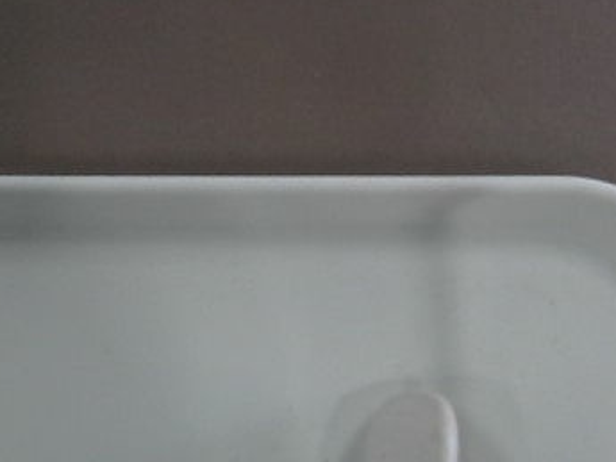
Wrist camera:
Prompt: Need depth of the point at x=295, y=145 from the camera.
Response: around 17.2 cm

Prompt: The point at x=481, y=165 and the point at x=136, y=436: distance?
Response: around 8.8 cm

Prompt: Roughly how far is the point at x=258, y=364 from the point at x=320, y=202 in the actual scene?
Response: around 3.5 cm

Prompt: Checking: how far is the point at x=481, y=165 from my camera right now?
Response: around 17.1 cm

Prompt: How far does the camera sit from the point at x=258, y=364?
Response: around 16.5 cm

Prompt: what depth is the point at x=136, y=436 at
Response: around 16.4 cm

Prompt: Is the point at x=249, y=405 out past 20 cm from the camera? Write 1 for yes and 0 for no.
Response: 0

Prompt: How far away does the point at x=457, y=81 sit from the point where this was shot?
Response: around 17.3 cm

